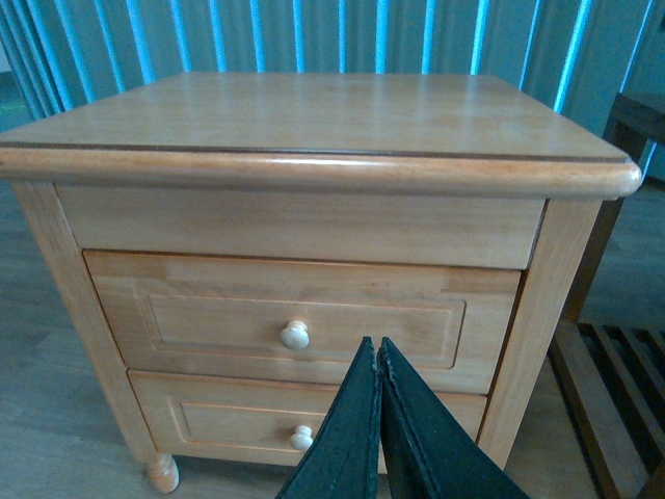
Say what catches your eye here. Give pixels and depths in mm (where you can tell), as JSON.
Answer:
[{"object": "drawer", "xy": [291, 316], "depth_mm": 362}, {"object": "wooden nightstand", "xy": [313, 114]}]

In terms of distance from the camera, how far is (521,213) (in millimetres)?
290

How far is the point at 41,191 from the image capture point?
0.316 metres

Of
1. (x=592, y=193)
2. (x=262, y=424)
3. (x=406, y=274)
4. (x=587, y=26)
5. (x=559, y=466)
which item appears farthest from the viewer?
(x=587, y=26)

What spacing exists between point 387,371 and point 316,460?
0.088 ft

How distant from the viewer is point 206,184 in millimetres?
290

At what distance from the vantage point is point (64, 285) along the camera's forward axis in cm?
36.7

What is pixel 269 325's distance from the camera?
37.1 cm

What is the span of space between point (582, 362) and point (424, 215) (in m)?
0.578

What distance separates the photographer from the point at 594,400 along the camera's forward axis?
63.0cm

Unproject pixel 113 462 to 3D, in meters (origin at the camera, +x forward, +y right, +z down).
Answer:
(0.617, -0.330, 0.313)

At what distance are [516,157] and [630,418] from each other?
22.28 inches

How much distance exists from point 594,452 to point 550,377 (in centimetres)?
17.1

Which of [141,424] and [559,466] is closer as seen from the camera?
[141,424]

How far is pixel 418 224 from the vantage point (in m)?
0.301

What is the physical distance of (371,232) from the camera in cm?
30.8

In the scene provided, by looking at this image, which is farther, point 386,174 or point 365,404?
point 386,174

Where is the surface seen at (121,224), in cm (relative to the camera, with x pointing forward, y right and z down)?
(32.6, -16.8, -2.4)
